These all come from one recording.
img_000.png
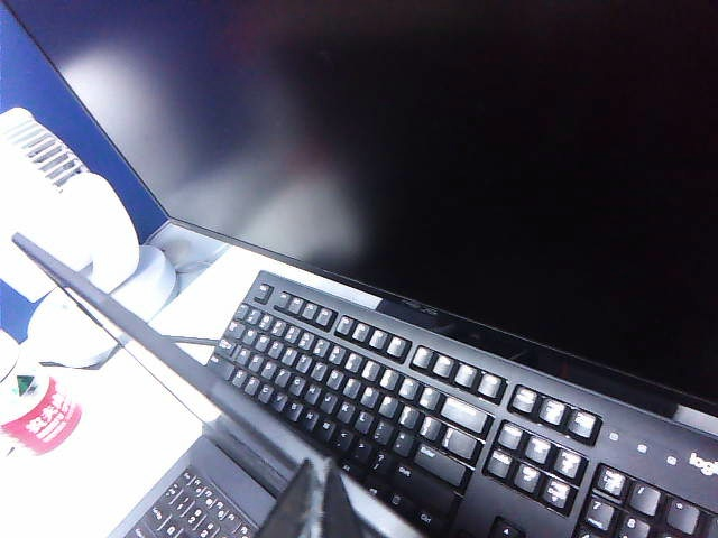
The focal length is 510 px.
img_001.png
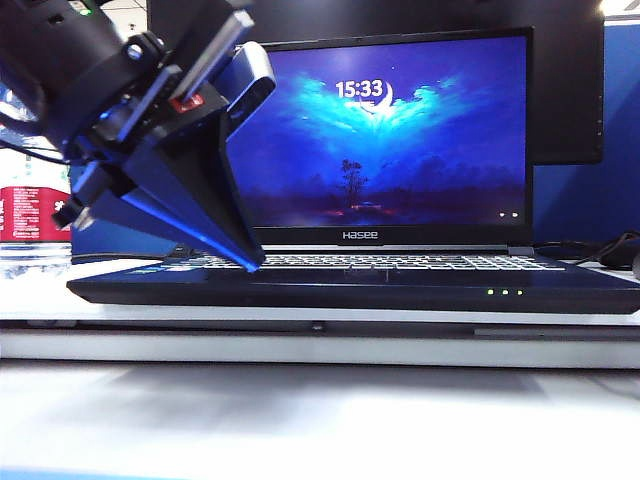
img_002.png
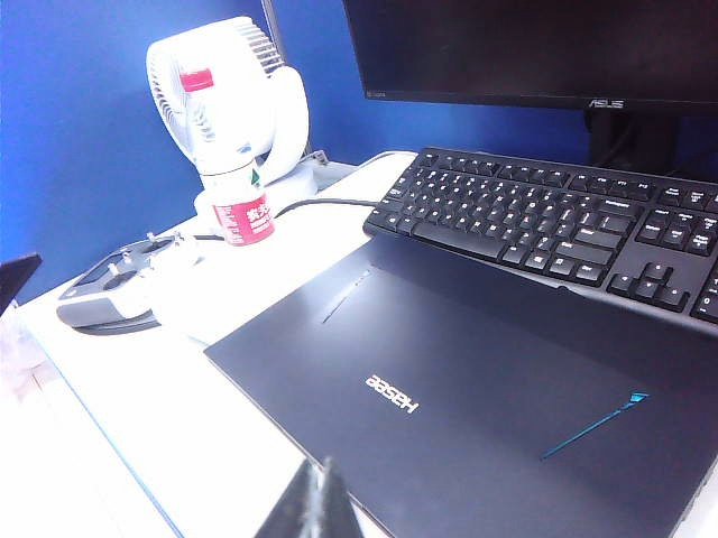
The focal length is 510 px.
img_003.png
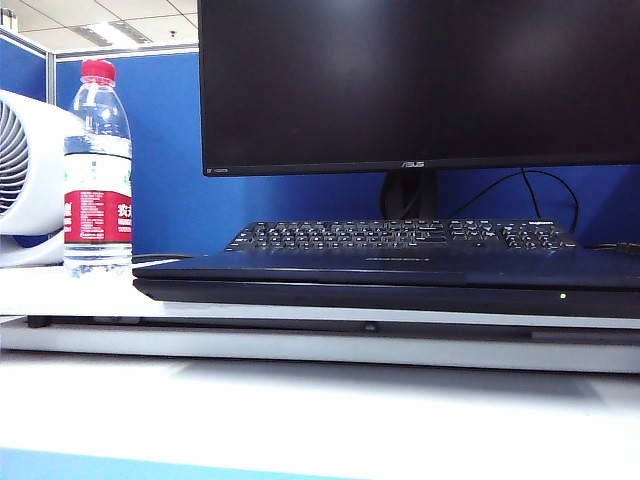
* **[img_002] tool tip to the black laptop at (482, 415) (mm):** 266
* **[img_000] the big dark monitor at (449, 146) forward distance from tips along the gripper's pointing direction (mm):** 143
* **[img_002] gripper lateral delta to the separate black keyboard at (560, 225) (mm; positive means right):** 187
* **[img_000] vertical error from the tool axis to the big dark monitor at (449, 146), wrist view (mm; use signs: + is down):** -15
